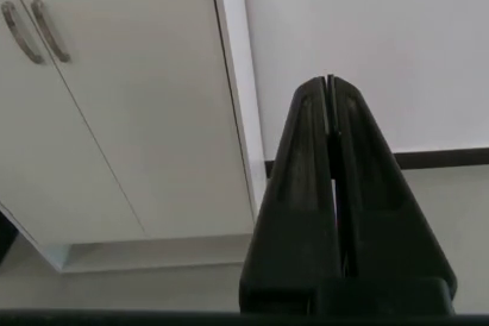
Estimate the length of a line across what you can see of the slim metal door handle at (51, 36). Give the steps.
Real size ≈ 11.0 cm
Opposite edges: (34, 0), (64, 63)
Size in the image = √((64 − 34)² + (63 − 0)²) = 70 px
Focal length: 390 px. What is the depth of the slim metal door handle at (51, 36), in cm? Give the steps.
Distance = focal length × real size ÷ size in the image = 390 × 11.0 ÷ 70 = 61.3 cm
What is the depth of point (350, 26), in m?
1.042
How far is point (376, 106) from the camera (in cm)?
123.2
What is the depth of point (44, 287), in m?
1.092
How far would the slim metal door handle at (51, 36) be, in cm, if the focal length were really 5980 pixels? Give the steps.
Distance = focal length × real size ÷ size in the image = 5980 × 11.0 ÷ 70 = 939.7 cm
